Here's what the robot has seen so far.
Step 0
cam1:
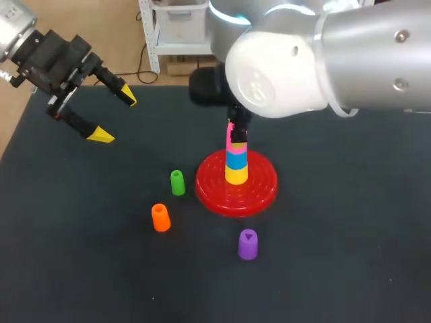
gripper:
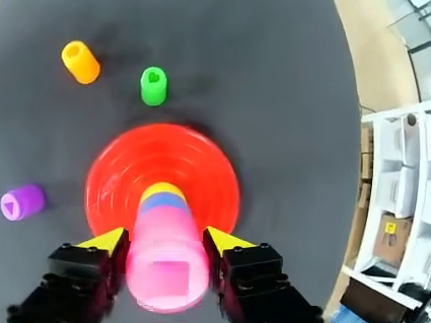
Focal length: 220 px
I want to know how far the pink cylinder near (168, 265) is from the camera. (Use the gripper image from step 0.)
about 7.2 cm
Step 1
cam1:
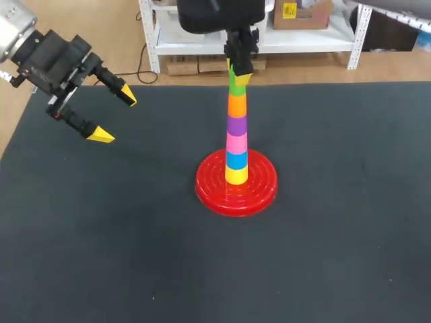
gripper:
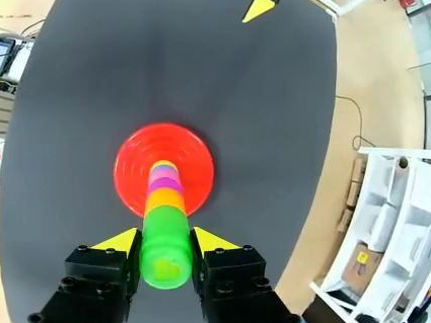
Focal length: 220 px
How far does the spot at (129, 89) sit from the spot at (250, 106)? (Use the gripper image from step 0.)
about 14.9 cm
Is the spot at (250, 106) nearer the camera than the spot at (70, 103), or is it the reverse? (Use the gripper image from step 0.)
the spot at (70, 103)
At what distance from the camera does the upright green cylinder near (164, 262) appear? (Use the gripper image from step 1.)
about 7.2 cm
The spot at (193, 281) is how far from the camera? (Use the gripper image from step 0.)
about 7.4 cm
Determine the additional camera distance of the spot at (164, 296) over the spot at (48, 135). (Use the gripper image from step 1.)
about 8.7 cm
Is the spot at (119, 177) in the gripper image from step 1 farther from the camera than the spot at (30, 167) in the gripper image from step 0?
yes
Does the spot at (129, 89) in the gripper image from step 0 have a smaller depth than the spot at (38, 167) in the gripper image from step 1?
yes
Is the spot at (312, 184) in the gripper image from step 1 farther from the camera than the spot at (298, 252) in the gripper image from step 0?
yes
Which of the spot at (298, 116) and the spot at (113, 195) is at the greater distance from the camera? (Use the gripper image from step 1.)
the spot at (298, 116)
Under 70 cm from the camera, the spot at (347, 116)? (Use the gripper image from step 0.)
yes
